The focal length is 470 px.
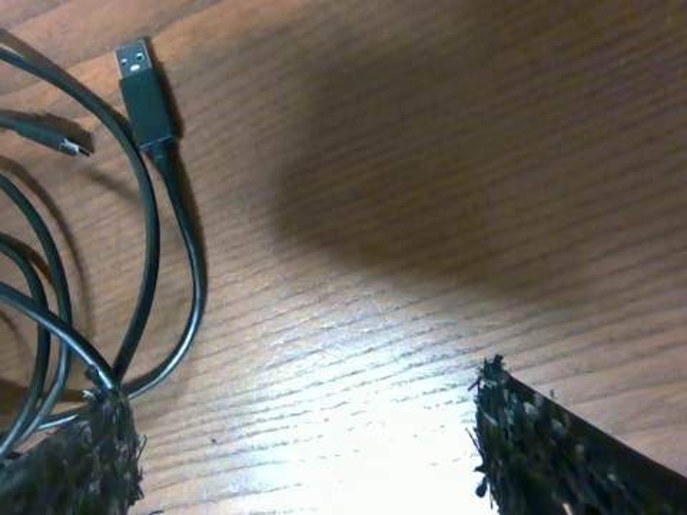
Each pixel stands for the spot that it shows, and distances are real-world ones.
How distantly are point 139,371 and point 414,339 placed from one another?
10.4cm

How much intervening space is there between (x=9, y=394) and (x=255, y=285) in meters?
0.12

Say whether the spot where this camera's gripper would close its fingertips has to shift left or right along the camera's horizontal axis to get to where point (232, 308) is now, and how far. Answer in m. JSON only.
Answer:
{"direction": "left", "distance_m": 0.030}

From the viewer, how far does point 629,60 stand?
14.4 cm

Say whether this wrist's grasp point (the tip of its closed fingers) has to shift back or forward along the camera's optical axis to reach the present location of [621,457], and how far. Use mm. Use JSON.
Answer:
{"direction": "back", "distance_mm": 29}

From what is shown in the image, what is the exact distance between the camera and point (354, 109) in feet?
0.51

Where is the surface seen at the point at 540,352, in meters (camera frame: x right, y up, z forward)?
(0.061, -0.030, 0.152)

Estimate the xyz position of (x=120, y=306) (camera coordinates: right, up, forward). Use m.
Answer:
(-0.086, -0.019, 0.171)

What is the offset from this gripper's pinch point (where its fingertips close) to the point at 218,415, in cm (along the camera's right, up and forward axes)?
(-3.6, -2.4, 7.4)

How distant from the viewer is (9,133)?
17.4 cm

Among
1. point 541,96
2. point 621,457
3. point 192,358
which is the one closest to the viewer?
point 621,457

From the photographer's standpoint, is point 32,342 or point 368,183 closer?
point 368,183

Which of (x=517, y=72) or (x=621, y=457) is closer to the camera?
(x=621, y=457)

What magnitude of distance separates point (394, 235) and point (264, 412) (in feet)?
0.26

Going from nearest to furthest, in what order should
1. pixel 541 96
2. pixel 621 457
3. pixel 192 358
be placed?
pixel 621 457 → pixel 541 96 → pixel 192 358

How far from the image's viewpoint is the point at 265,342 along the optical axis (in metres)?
0.16

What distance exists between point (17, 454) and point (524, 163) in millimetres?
223

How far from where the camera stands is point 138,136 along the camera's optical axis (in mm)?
159

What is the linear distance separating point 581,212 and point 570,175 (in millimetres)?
12

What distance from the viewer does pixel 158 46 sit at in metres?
0.16

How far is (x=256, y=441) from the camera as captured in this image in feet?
0.55

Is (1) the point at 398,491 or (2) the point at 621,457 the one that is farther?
(1) the point at 398,491

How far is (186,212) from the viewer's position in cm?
16.3

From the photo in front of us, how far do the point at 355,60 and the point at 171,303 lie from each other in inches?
4.25

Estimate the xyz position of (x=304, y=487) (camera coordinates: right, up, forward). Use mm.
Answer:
(-14, -82, 165)

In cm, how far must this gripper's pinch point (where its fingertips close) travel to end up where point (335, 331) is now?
6.7

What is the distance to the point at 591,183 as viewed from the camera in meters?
0.15
